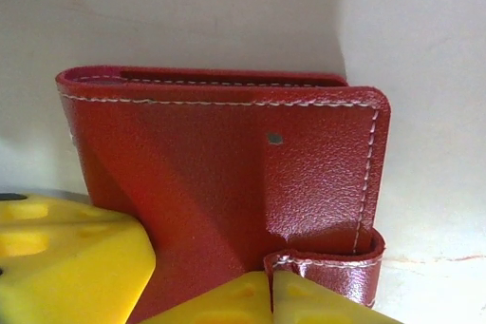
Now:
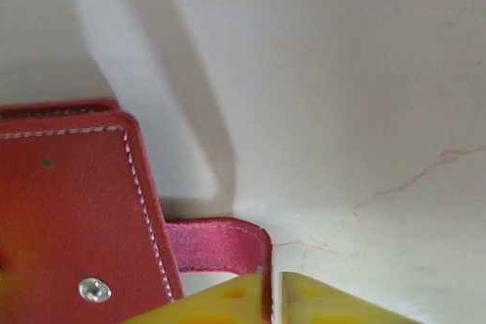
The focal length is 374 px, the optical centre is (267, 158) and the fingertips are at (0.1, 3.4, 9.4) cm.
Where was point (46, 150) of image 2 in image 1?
[278, 123]
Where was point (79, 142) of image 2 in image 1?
[320, 117]
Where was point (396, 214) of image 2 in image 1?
out of view
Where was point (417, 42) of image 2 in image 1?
out of view
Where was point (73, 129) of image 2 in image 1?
[319, 102]
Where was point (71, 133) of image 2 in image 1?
[316, 106]
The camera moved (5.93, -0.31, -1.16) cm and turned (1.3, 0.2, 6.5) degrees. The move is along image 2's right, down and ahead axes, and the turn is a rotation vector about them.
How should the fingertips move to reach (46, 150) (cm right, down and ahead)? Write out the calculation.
In image 1: (278, 123)
Lens distortion: small
Without the rotation = (278, 123) rotated by (-1.3, -0.2, -6.5) degrees = (273, 131)
Parallax in x = 273 - 46 = 227 px
Pixels from centre = 273 - 267 = 6 px
Depth = (focal length * move right - pixels from centre * move ahead) / parallax = (374 * 5.93 - 6 * (-1.16)) / 227 = (2217.82 - (-6.96)) / 227 = 2224.78 / 227 = 9.8 cm
Right of the camera = (x - centre x) * depth / focal length = (46 - 267) * 9.8 / 374 = -5.8 cm
Down from the camera = (y - centre y) * depth / focal length = (150 - 158) * 9.8 / 374 = -0.2 cm
From the fingertips = (right, down, depth) - fingertips = (-5.8, -0.2, 9.8) - (0.1, 3.4, 9.4) = (-5.9, -3.6, 0.4) cm
Between the fingers? no
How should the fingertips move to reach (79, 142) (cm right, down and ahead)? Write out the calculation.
In image 1: (320, 117)
Lens distortion: small
Without the rotation = (320, 117) rotated by (-1.3, -0.2, -6.5) degrees = (314, 120)
Parallax in x = 314 - 79 = 235 px
Pixels from centre = 314 - 267 = 47 px
Depth = (focal length * move right - pixels from centre * move ahead) / parallax = (374 * 5.93 - 47 * (-1.16)) / 235 = (2217.82 - (-54.52)) / 235 = 2272.34 / 235 = 9.7 cm
Right of the camera = (x - centre x) * depth / focal length = (79 - 267) * 9.7 / 374 = -4.9 cm
Down from the camera = (y - centre y) * depth / focal length = (142 - 158) * 9.7 / 374 = -0.4 cm
From the fingertips = (right, down, depth) - fingertips = (-4.9, -0.4, 9.7) - (0.1, 3.4, 9.4) = (-5.0, -3.8, 0.3) cm
Between the fingers? no
